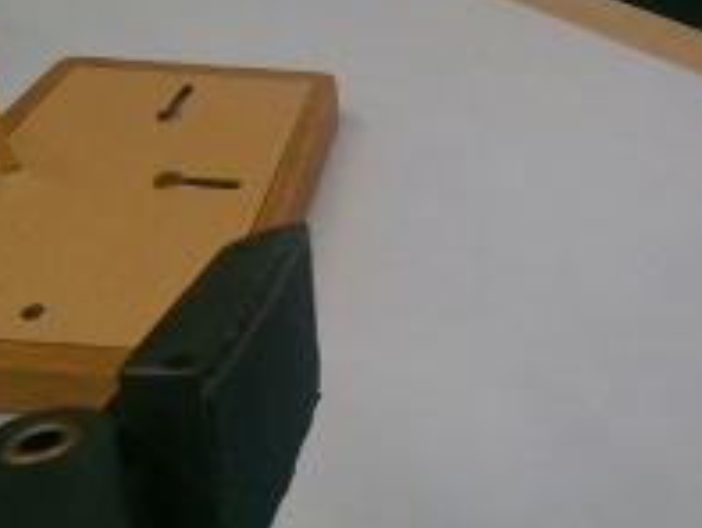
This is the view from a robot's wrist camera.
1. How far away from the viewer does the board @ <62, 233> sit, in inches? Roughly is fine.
10 inches.
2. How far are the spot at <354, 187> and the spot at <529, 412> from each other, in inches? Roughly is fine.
5 inches.
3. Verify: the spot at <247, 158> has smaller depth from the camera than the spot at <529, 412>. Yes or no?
No.
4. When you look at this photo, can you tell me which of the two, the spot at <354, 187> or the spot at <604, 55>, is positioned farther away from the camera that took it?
The spot at <604, 55>.
